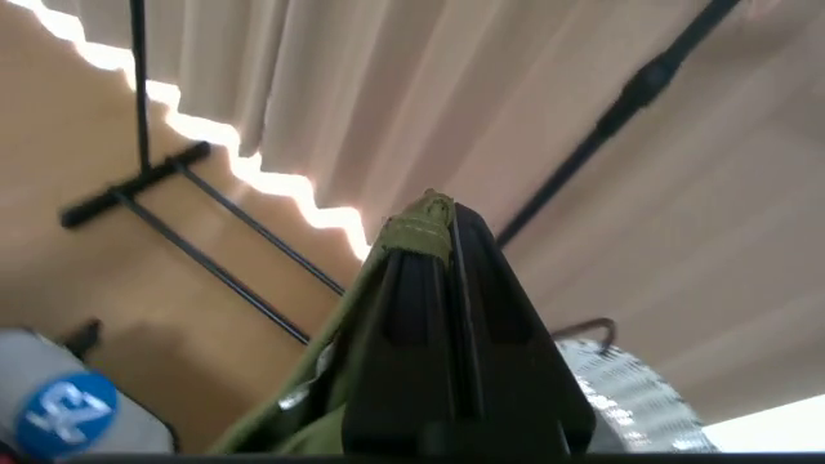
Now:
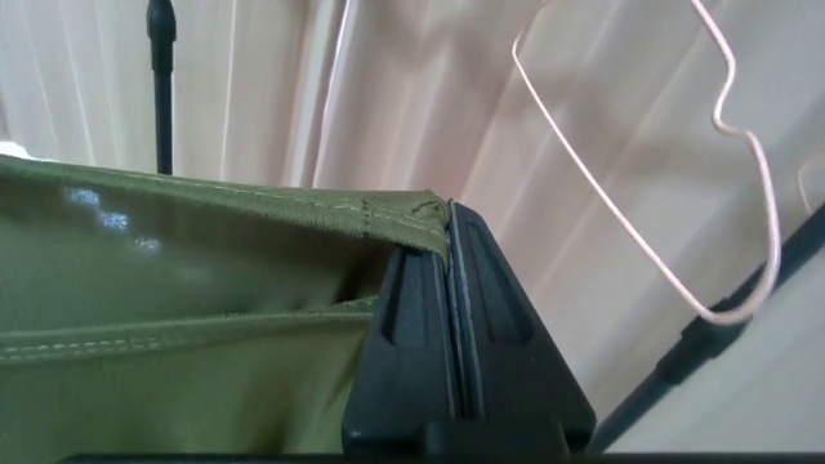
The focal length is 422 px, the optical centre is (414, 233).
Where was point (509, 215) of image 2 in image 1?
[493, 27]
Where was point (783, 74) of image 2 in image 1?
out of view
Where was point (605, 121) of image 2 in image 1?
out of view
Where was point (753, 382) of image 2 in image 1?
[675, 206]
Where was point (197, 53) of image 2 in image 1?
out of view
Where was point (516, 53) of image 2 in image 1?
out of view
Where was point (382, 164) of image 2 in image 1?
out of view
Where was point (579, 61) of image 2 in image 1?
out of view
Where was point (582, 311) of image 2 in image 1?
[544, 133]
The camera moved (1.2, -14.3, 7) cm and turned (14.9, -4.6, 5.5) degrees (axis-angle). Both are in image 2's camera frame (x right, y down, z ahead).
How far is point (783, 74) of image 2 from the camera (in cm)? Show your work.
Same point in image 1: out of view, so can't triangulate
Depth ≈ 47.0 cm
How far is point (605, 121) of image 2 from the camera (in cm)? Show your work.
Same point in image 1: out of view, so can't triangulate
Depth ≈ 56.7 cm
